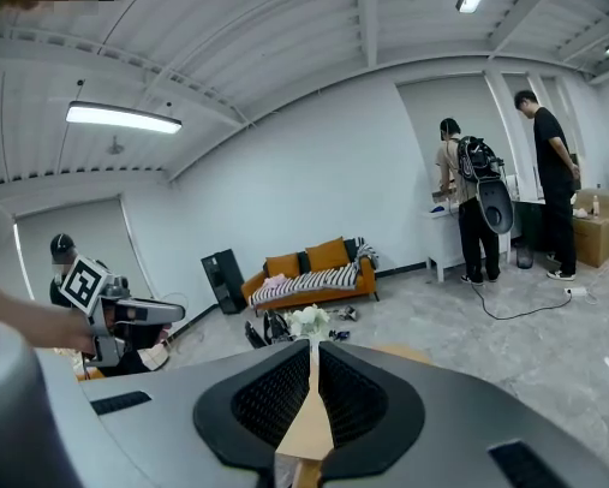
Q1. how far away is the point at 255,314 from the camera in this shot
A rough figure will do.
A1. 2.58 metres or so.

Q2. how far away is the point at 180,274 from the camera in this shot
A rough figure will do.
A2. 2.91 metres or so.

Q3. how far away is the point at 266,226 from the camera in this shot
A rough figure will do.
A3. 2.71 metres or so.

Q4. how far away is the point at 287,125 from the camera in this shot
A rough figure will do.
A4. 2.29 metres or so.

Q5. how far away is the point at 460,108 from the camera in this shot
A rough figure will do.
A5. 1.63 metres or so.

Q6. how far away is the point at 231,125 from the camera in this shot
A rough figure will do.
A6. 2.38 metres or so.

